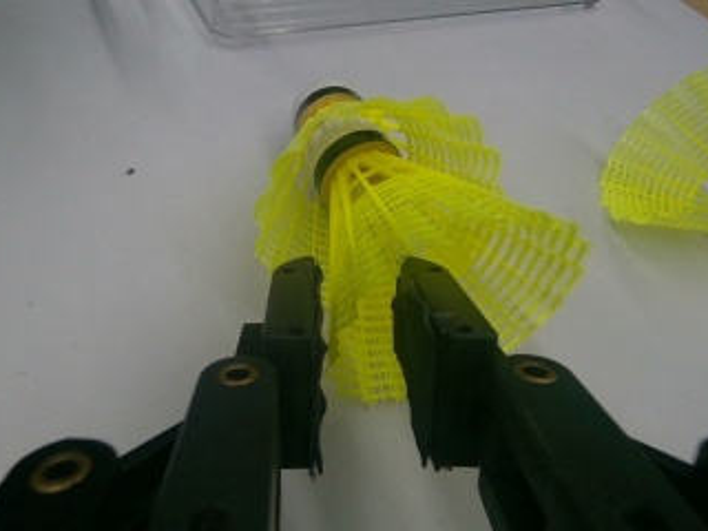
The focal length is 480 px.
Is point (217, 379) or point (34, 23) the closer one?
point (217, 379)

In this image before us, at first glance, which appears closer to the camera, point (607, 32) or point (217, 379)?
point (217, 379)

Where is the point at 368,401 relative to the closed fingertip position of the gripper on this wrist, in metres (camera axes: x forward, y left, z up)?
(0.013, -0.004, -0.027)

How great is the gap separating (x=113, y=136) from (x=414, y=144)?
10.5cm

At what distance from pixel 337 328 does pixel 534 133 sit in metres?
0.16

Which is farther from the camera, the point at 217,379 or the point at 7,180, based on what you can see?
the point at 7,180

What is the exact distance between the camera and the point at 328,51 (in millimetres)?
219

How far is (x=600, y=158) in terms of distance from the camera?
0.719 feet

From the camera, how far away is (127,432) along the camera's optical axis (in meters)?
0.11

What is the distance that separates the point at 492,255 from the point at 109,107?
14.1 centimetres

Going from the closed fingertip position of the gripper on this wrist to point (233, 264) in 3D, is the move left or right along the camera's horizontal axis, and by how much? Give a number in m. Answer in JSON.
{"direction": "left", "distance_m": 0.036}

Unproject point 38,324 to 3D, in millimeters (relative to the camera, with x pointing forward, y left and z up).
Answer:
(117, 81, -15)

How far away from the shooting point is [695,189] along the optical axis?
19.5 centimetres

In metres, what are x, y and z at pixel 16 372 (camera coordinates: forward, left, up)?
(0.109, 0.081, -0.026)

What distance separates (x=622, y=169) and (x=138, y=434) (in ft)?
0.67

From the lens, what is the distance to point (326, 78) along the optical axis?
0.21 metres

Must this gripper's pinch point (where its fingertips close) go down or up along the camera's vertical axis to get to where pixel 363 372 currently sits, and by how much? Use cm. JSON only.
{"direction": "down", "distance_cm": 1.8}

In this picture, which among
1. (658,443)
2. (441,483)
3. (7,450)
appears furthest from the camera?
(658,443)

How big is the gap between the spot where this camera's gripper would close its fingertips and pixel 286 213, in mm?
28

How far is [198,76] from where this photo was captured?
188 millimetres

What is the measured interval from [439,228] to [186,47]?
15.3 cm

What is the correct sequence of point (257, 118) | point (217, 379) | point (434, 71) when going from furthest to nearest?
point (434, 71) → point (257, 118) → point (217, 379)

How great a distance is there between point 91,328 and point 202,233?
0.04 m

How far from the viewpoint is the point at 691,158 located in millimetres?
195

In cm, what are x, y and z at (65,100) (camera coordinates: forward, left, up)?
(16.3, 10.4, 5.9)

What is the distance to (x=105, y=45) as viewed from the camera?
0.19m

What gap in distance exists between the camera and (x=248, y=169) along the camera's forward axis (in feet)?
0.54
